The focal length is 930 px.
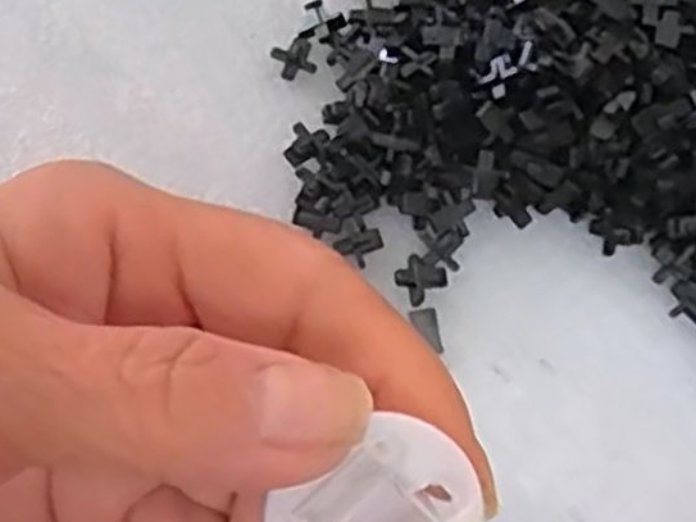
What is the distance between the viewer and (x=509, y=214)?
0.684 feet

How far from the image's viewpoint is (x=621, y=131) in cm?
20.4

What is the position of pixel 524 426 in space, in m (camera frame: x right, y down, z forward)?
(0.036, 0.034, 0.201)

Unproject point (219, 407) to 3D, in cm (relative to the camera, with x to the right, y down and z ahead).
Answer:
(-1.8, 2.0, 13.0)

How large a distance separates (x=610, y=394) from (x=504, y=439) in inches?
0.99

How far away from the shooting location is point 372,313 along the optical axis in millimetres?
154

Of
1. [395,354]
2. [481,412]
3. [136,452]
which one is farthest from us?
[481,412]

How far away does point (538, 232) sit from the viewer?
0.692ft

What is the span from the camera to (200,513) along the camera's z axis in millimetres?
169

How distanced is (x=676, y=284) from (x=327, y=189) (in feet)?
0.250

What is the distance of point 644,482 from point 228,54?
128mm

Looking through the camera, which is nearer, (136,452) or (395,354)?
(136,452)

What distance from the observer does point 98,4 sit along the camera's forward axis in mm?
215

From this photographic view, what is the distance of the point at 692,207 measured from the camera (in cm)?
20.7

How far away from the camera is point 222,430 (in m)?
0.130

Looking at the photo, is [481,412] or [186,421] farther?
[481,412]

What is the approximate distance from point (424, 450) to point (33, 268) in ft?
0.218

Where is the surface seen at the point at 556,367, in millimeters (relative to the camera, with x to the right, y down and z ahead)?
(43, 22, 206)

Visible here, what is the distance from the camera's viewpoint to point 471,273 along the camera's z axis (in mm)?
207

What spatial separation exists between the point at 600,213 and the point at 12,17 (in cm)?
14.1

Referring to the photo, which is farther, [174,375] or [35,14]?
[35,14]

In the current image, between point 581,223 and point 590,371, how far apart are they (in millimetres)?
32

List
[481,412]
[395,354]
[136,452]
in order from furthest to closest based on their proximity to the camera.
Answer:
[481,412] → [395,354] → [136,452]
